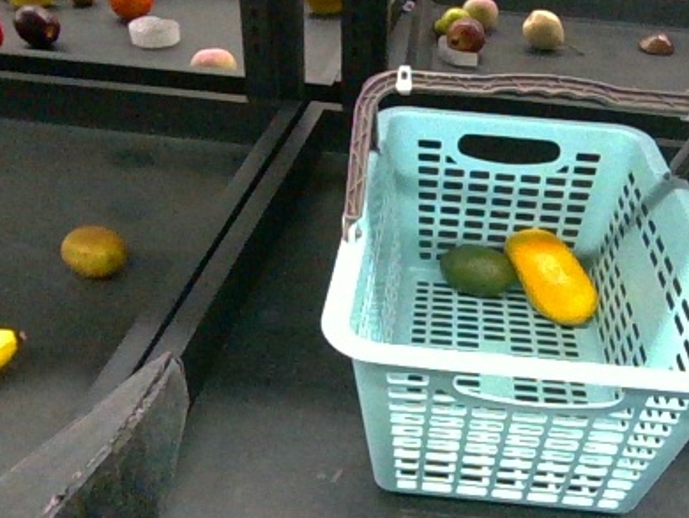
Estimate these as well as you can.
The depth of point (506, 303) is 75.7cm.
Point (117, 419) sits 8.5cm from the camera.
Of point (543, 320) and point (679, 400), the one nearer the lens is point (679, 400).
